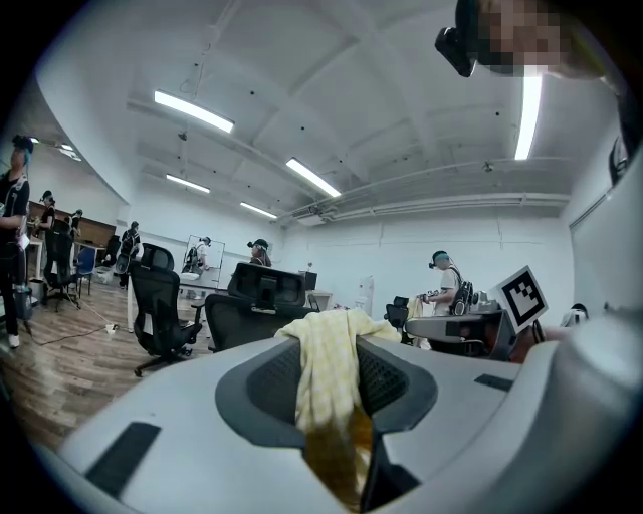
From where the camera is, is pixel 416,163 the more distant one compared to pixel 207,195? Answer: no
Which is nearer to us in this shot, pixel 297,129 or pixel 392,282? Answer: pixel 297,129
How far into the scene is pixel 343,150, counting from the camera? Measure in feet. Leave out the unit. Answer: 9.6
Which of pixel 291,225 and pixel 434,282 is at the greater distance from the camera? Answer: pixel 291,225
